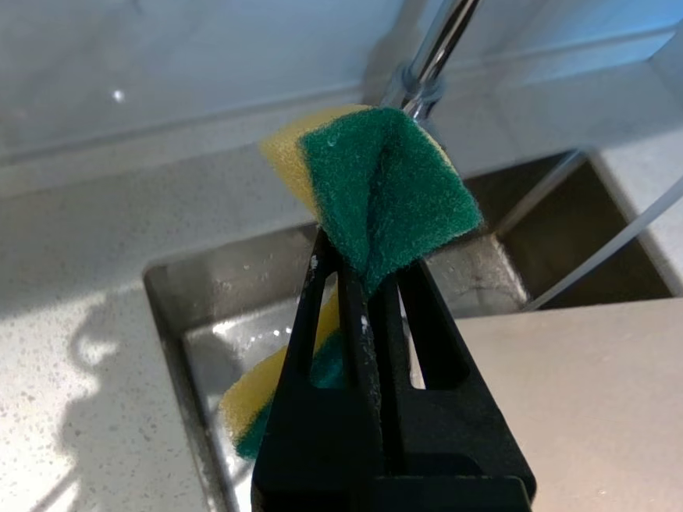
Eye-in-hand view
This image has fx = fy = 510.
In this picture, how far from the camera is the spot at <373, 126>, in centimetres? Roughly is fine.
10 centimetres
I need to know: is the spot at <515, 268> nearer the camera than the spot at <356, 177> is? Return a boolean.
False
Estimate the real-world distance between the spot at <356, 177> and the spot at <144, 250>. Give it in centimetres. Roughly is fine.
39 centimetres
